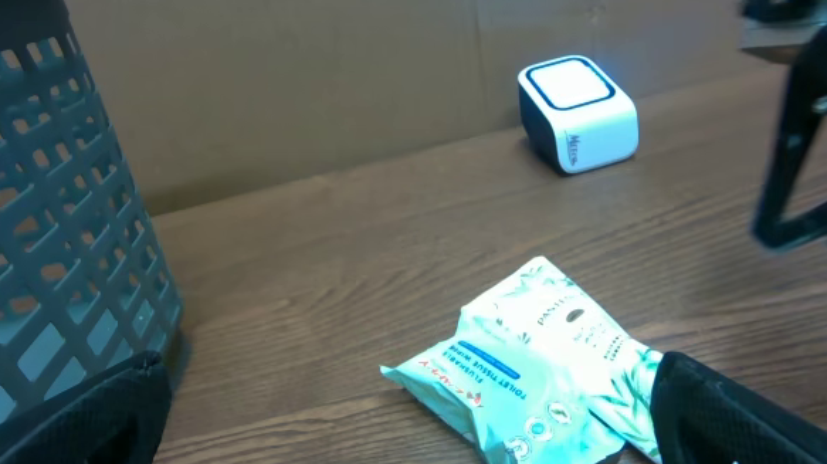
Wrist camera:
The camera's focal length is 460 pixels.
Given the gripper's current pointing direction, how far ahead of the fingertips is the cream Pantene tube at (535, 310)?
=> It's 16.4 centimetres.
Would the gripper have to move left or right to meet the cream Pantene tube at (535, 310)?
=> Right for the cream Pantene tube at (535, 310).
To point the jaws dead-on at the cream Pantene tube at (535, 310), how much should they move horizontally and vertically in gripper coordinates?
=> Shift 8.4 centimetres right and 11.0 centimetres down.
